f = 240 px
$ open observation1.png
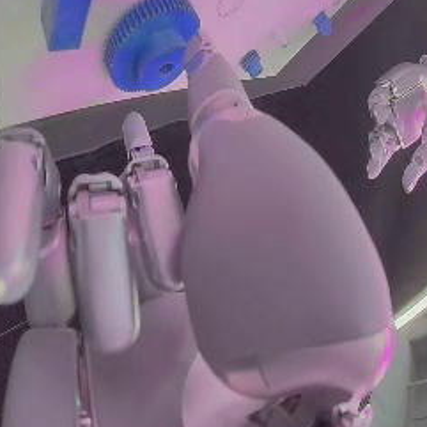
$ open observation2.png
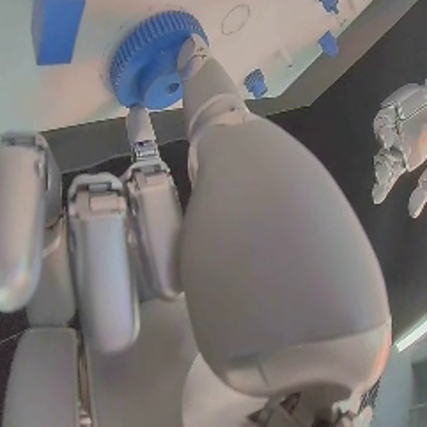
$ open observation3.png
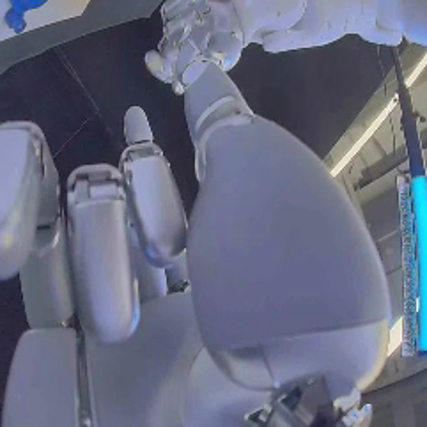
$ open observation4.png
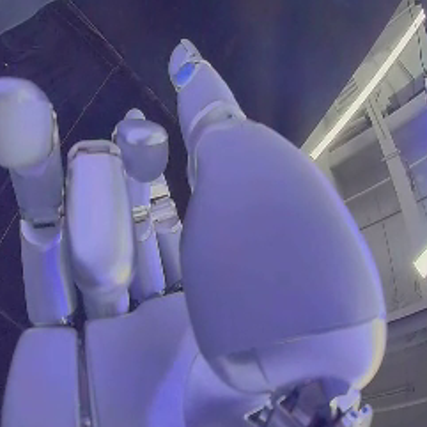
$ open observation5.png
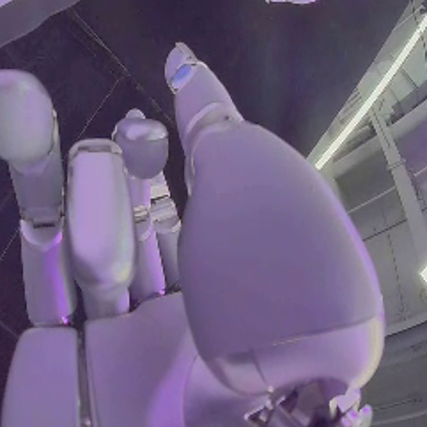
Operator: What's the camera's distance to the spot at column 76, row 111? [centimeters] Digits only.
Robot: 76.7
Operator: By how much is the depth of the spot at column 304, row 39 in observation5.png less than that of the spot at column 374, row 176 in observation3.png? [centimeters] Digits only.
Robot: 170.0
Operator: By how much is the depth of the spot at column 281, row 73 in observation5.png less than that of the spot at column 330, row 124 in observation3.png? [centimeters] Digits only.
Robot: 16.6
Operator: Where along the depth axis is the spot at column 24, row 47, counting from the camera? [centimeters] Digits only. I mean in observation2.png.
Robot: 7.1
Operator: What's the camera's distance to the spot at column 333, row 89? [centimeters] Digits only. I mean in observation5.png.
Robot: 114.5
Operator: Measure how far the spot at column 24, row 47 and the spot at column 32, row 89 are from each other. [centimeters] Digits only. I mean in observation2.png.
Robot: 2.6
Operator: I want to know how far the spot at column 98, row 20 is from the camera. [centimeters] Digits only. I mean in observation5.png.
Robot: 83.6
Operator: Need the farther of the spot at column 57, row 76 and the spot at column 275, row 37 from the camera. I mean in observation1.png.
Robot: spot at column 275, row 37
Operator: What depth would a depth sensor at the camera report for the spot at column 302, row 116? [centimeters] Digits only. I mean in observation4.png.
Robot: 123.9
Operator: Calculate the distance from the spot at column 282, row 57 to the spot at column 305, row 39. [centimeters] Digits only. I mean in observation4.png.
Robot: 14.9
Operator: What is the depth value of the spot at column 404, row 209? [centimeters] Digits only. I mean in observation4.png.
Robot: 182.9
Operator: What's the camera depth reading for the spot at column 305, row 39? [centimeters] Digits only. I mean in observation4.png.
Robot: 101.9
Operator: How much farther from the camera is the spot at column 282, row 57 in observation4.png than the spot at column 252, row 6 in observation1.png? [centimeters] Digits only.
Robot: 89.6
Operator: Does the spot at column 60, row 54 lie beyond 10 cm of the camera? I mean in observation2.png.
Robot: no
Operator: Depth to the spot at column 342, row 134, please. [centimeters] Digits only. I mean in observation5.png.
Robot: 221.6
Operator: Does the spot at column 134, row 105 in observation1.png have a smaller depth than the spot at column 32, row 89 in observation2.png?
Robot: no
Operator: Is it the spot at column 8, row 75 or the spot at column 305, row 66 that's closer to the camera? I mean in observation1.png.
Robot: spot at column 8, row 75
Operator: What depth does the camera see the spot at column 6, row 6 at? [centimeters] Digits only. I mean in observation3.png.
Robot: 15.2
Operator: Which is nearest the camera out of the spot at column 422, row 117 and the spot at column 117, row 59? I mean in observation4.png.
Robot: spot at column 117, row 59
